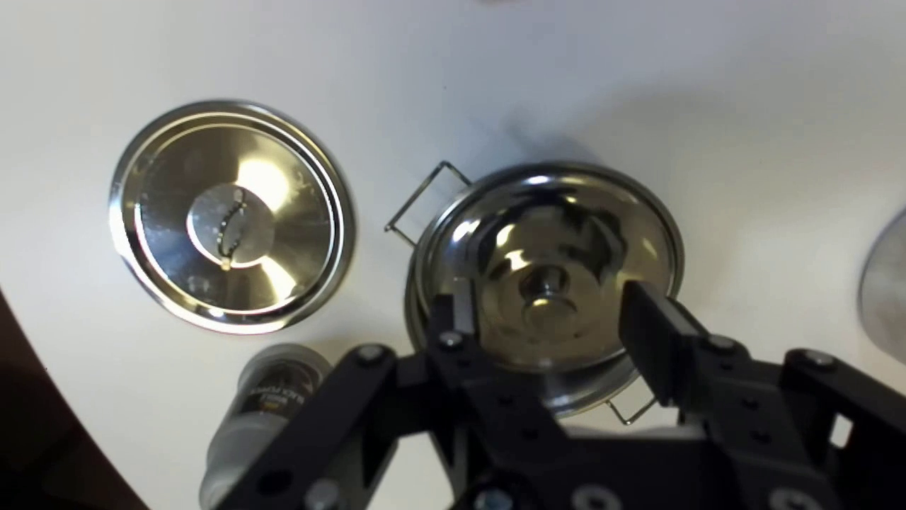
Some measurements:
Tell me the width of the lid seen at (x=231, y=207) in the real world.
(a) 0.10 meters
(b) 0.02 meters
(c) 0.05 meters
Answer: a
